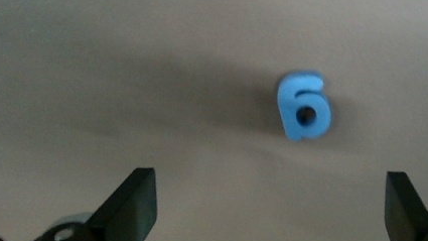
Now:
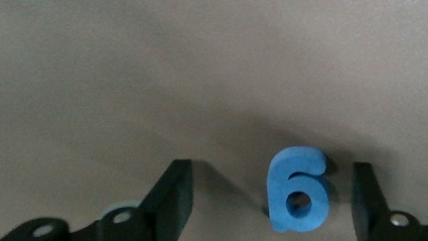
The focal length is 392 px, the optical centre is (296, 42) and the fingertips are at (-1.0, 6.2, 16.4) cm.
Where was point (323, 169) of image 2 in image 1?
[322, 86]
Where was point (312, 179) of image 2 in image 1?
[315, 95]
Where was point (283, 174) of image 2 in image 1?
[290, 94]
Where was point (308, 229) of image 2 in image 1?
[317, 135]
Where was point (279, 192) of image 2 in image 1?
[289, 108]
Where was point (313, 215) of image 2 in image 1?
[319, 123]
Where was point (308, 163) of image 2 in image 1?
[309, 83]
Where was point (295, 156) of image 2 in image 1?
[297, 78]
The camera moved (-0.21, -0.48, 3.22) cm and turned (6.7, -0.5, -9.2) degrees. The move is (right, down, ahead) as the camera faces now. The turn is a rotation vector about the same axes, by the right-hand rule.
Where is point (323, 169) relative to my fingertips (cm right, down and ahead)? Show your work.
In image 1: (322, 86)
Lens distortion: small
Corrected for the turn = (322, 86) rotated by (-6.7, 0.5, 9.2) degrees = (315, 137)
Parallax in y = 137 − 169 = -32 px
Pixels from centre = 137 − 42 = 95 px
Depth = (focal length × move down − pixels from centre × move ahead) ÷ parallax = (392 × (-0.48) − 95 × 3.22) ÷ (-32) = (-188.16 − 305.9) ÷ (-32) = -494.06 ÷ (-32) = 15.4 cm
Right of the camera = (x − centre x) × depth ÷ focal length = (323 − 296) × 15.4 ÷ 392 = 1.1 cm
Down from the camera = (y − centre y) × depth ÷ focal length = (169 − 42) × 15.4 ÷ 392 = 5.0 cm
From the fingertips = (right, down, depth) − fingertips = (1.1, 5.0, 15.4) − (-1.0, 6.2, 16.4) = (2.1, -1.2, -1.0) cm
Between the fingers? maybe
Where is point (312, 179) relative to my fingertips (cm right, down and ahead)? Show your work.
In image 1: (315, 95)
Lens distortion: small
Corrected for the turn = (315, 95) rotated by (-6.7, 0.5, 9.2) degrees = (306, 145)
Parallax in y = 145 − 179 = -34 px
Pixels from centre = 145 − 42 = 103 px
Depth = (focal length × move down − pixels from centre × move ahead) ÷ parallax = (392 × (-0.48) − 103 × 3.22) ÷ (-34) = (-188.16 − 331.66) ÷ (-34) = -519.82 ÷ (-34) = 15.3 cm
Right of the camera = (x − centre x) × depth ÷ focal length = (312 − 296) × 15.3 ÷ 392 = 0.6 cm
Down from the camera = (y − centre y) × depth ÷ focal length = (179 − 42) × 15.3 ÷ 392 = 5.3 cm
From the fingertips = (right, down, depth) − fingertips = (0.6, 5.3, 15.3) − (-1.0, 6.2, 16.4) = (1.6, -0.9, -1.1) cm
Between the fingers? yes
